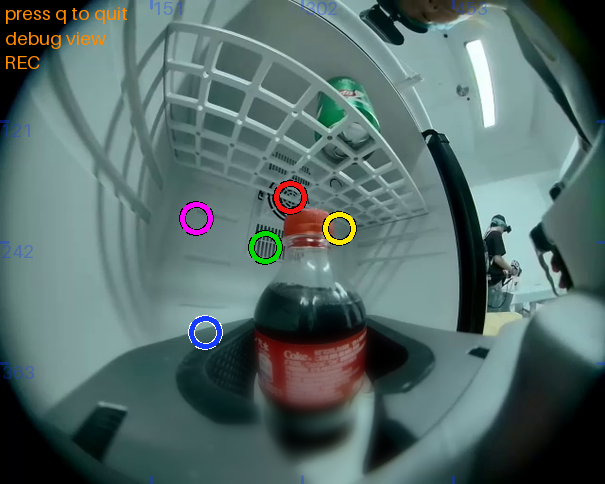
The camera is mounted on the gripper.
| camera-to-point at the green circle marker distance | 203 millimeters |
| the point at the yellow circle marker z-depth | 302 millimeters |
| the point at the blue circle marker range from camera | 77 millimeters |
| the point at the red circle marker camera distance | 211 millimeters |
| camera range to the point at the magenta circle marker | 152 millimeters |
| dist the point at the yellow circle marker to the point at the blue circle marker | 284 millimeters |
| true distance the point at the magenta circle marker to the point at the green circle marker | 100 millimeters |
